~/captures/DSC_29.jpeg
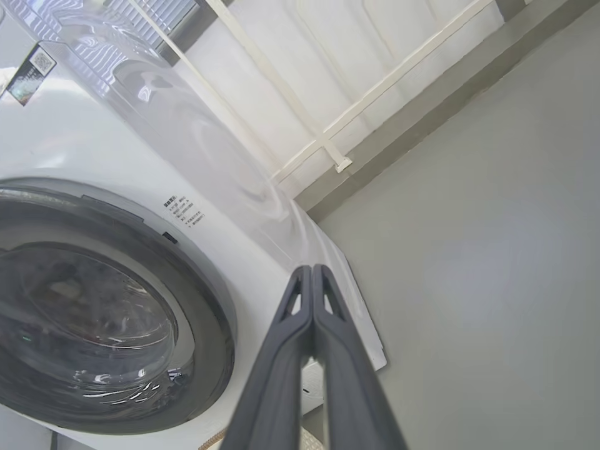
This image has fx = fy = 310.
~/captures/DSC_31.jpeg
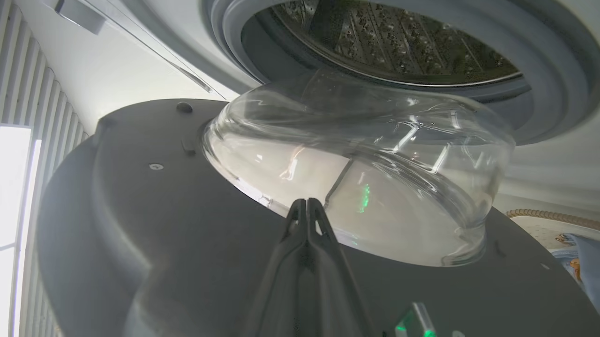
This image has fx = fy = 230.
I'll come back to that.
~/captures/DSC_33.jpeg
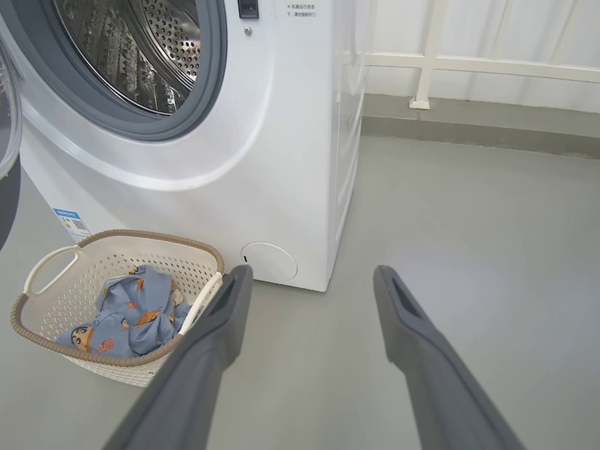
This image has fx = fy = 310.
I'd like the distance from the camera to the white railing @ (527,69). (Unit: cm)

91.0cm.

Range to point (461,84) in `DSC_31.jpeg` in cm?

30.9cm.

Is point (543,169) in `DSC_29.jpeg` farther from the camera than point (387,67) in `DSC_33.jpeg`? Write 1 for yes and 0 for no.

0

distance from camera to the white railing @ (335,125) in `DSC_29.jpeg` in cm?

114.5cm.

